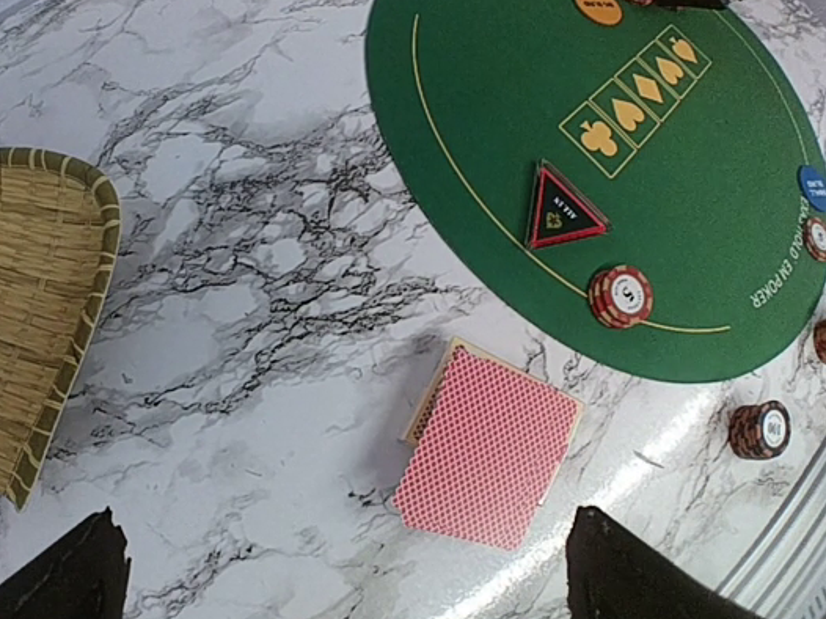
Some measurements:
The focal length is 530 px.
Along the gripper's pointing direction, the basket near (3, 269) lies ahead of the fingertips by 21.0 centimetres.
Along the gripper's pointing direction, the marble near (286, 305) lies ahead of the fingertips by 21.2 centimetres.
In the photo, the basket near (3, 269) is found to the left of the gripper.
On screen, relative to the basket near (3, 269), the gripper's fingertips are lower.
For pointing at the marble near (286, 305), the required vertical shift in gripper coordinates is down.
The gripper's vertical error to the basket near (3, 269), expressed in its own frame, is 3.5 centimetres down.
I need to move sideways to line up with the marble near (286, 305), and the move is 3.3 centimetres to the left.
